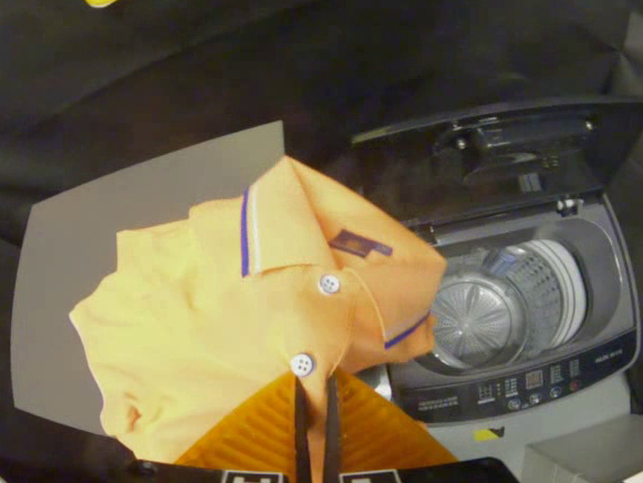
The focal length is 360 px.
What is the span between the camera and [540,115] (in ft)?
0.860

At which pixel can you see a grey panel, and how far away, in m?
(90, 242), 0.313 m

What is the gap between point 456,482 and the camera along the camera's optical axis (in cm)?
6.0

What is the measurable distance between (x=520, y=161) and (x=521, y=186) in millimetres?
64

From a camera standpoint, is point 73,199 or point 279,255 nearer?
point 279,255

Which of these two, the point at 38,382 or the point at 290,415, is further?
the point at 38,382

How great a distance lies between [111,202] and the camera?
1.071 feet

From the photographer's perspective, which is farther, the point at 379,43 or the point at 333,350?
the point at 379,43

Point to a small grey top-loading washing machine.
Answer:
(521,386)

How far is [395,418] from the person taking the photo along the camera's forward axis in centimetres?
10.4

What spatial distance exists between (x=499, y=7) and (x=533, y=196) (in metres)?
0.338

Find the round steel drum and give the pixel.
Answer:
(506, 306)

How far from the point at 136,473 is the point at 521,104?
1.157 feet

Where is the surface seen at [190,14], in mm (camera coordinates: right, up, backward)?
(-167, 332, -355)

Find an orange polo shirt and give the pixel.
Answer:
[221, 318]

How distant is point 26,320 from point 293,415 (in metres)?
0.385

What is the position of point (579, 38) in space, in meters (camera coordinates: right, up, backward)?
(0.472, 0.428, -0.429)

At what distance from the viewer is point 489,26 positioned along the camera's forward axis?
0.423 metres

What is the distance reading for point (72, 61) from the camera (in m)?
0.357

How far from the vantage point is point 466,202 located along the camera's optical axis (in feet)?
1.326

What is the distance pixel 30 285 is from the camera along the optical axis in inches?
12.68
